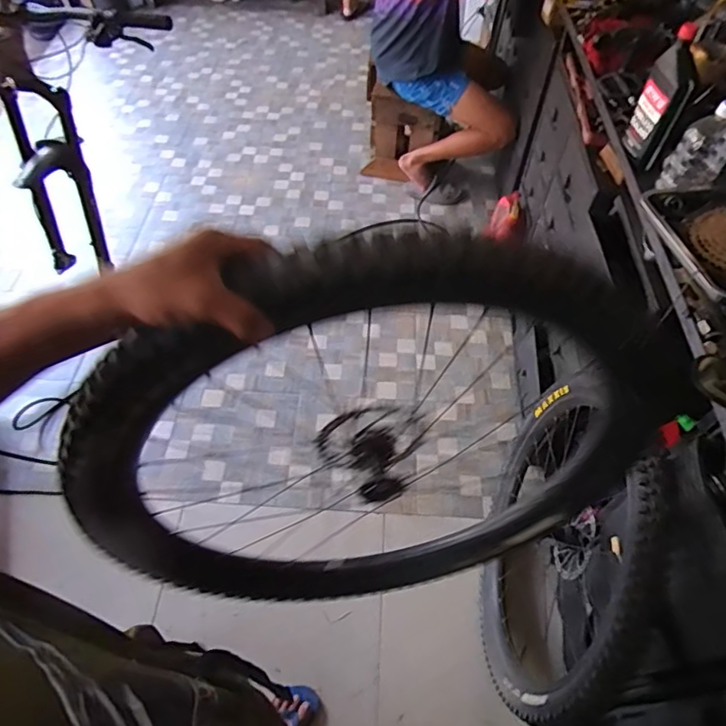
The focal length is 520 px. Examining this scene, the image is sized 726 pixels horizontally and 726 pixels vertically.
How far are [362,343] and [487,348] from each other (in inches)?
17.75

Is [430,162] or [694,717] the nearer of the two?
[694,717]

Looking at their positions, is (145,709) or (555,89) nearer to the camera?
(145,709)

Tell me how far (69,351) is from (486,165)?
7.678 ft

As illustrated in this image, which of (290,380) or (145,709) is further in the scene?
(290,380)

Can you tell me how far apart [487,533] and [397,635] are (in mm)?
656

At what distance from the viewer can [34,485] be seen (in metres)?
1.519

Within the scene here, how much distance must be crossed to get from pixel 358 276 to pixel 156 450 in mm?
1479

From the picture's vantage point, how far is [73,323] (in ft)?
1.306

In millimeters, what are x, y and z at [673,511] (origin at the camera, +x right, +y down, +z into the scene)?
(492, 236, 832)

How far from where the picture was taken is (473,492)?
163.0 centimetres

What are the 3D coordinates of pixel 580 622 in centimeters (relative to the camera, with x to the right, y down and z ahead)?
(49.7, 59.5, 120.0)

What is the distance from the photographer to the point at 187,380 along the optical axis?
18.63 inches

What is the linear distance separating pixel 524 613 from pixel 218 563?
0.799 metres

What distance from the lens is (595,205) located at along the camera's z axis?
1.260m

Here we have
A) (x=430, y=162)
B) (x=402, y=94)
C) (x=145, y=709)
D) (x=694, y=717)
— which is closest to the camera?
(x=145, y=709)

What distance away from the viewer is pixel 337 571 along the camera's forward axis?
35.37 inches

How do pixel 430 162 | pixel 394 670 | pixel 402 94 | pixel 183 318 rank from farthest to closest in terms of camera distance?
pixel 430 162
pixel 402 94
pixel 394 670
pixel 183 318

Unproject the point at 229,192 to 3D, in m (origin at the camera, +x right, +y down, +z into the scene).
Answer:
(-0.619, -0.789, 2.430)

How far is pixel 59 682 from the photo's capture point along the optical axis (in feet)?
0.857

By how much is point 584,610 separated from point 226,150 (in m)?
2.370

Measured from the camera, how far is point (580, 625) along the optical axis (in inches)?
47.05

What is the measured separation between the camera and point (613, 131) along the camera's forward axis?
48.81 inches
